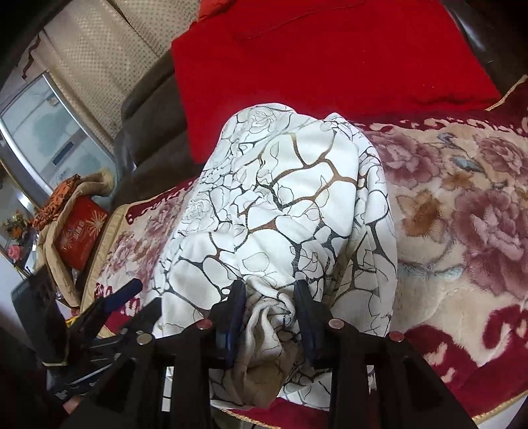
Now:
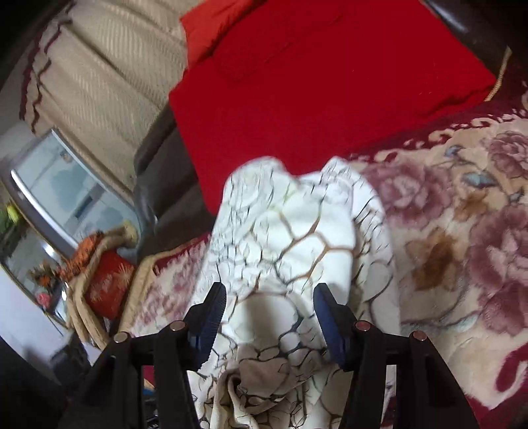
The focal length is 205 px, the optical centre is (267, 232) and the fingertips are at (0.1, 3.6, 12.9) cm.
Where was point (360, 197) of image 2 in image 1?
[360, 144]
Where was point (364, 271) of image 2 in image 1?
[361, 203]
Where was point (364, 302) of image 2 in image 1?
[366, 224]
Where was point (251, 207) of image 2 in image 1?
[258, 142]
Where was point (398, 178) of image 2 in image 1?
[391, 146]
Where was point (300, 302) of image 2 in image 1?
[299, 225]
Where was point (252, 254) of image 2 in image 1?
[248, 182]
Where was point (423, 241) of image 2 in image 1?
[412, 198]
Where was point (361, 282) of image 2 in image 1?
[358, 214]
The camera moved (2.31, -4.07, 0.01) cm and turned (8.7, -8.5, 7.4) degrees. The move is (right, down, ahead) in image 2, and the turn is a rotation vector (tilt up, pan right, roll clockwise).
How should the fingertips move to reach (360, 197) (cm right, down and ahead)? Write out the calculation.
Match in image 1: (360, 144)
Lens distortion: too large to triangulate
Depth ≈ 18.0 cm
Right of the camera ≈ 8.9 cm
Down from the camera ≈ -3.3 cm
Offset = (right, down, depth) − fingertips = (8.9, -3.3, 18.0) − (0.1, 3.6, 12.9) = (8.8, -6.9, 5.1) cm
Would the fingertips close on that exact spot? no
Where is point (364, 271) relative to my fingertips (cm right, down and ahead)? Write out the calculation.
Match in image 1: (361, 203)
Lens distortion: too large to triangulate
Depth ≈ 12.9 cm
Right of the camera ≈ 6.7 cm
Down from the camera ≈ 2.7 cm
Offset = (right, down, depth) − fingertips = (6.7, 2.7, 12.9) − (0.1, 3.6, 12.9) = (6.6, -0.9, 0.0) cm
Would the fingertips close on that exact spot? no
